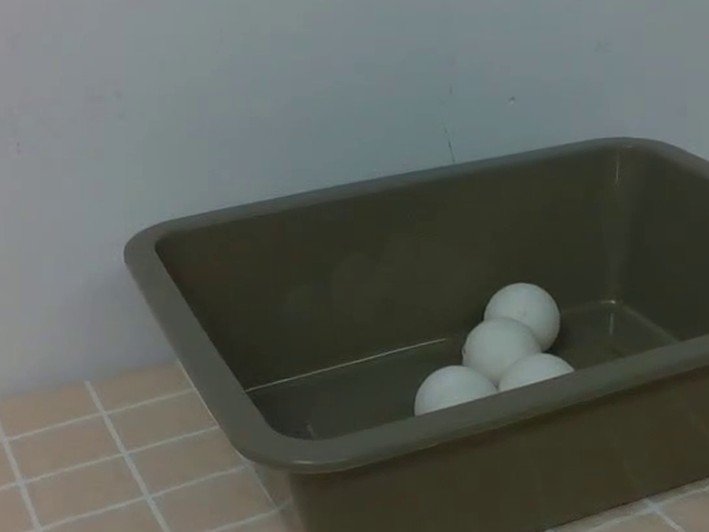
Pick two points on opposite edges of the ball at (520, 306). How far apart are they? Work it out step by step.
True size ≈ 3.7 cm
Opposite edges: (496, 293), (558, 328)
Size in the image = √((558 - 496)² + (328 - 293)²) = 71 px
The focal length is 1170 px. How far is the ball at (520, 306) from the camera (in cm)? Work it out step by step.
Distance from the camera = focal length × true size / size in the image = 1170 × 3.7 / 71 = 61.0 cm
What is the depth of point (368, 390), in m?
0.594
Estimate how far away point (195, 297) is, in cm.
57.0
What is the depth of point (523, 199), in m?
0.635
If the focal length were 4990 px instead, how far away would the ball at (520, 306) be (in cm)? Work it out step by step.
Distance from the camera = focal length × true size / size in the image = 4990 × 3.7 / 71 = 260.0 cm
